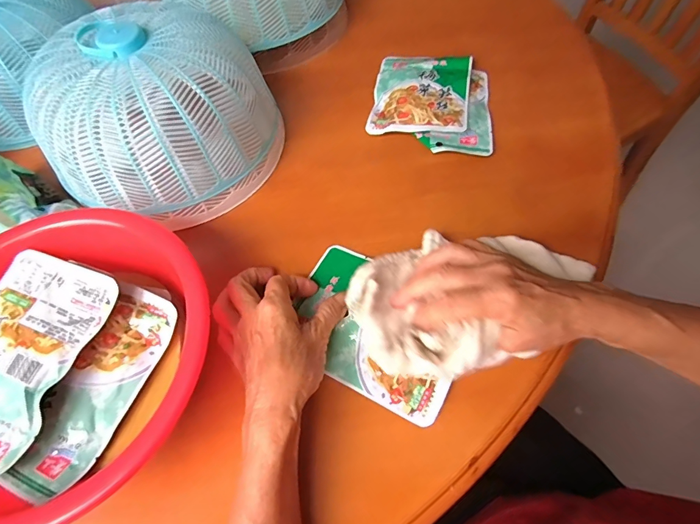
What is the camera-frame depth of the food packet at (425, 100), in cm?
48.2
